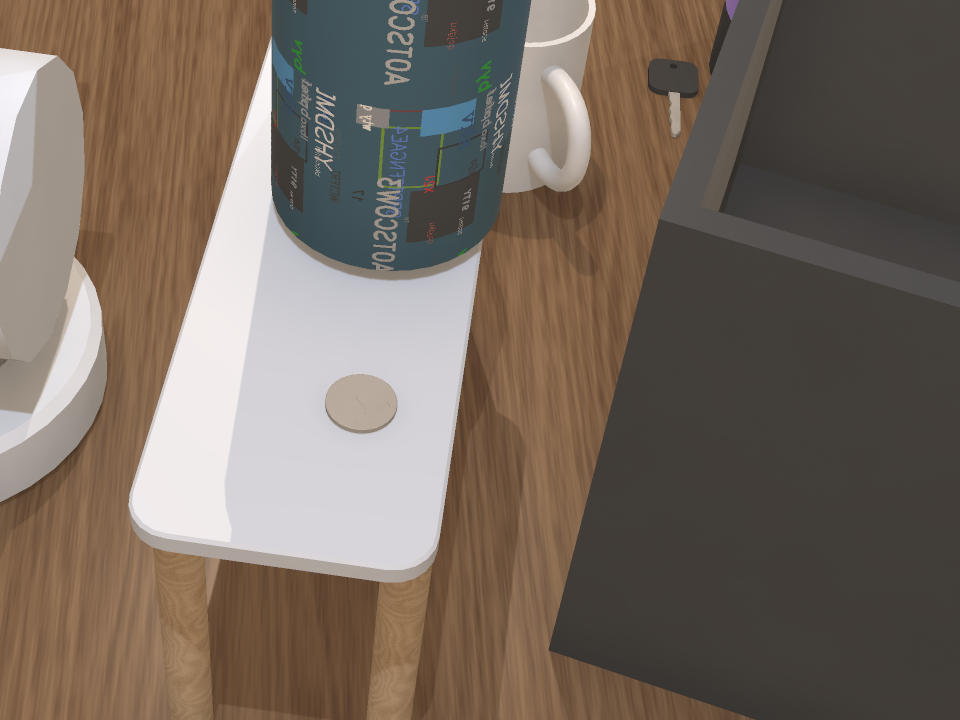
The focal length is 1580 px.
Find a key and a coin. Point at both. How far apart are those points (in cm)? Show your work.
Key: pixel (673, 85), depth ≈ 79.9 cm
Coin: pixel (361, 403), depth ≈ 44.9 cm
Difference across the image ≈ 20.0 cm
Depth difference = 79.9 - 44.9 = 35.0 cm
Straight-line distance = sqrt(difference across the image^2 + depth difference^2) = sqrt(20.0^2 + 35.0^2) = 40.3 cm
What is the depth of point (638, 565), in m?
0.527
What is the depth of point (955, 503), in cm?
45.8
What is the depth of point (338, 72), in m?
0.426
